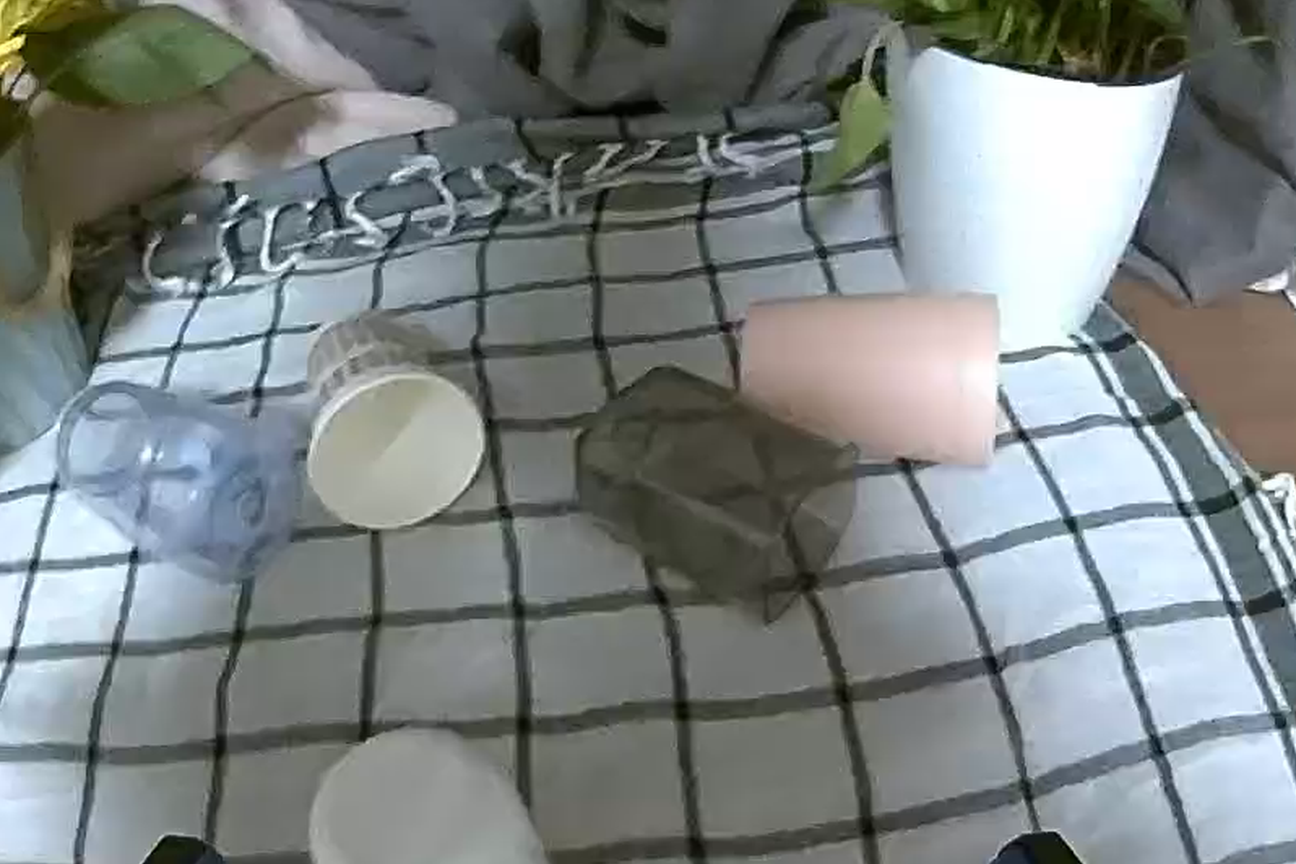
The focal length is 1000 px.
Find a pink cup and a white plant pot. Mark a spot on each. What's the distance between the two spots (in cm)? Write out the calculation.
Pink cup: pixel (877, 371), depth ≈ 38.2 cm
White plant pot: pixel (1020, 181), depth ≈ 38.5 cm
Offset in the image plane ≈ 11.5 cm
Depth offset = 38.5 − 38.2 = 0.3 cm
Straight-line distance = √(offset in the image plane² + depth offset²) = √(11.5² + 0.3²) = 11.5 cm
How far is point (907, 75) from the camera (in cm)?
38.6
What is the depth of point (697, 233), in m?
0.55
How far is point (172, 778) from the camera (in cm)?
36.0
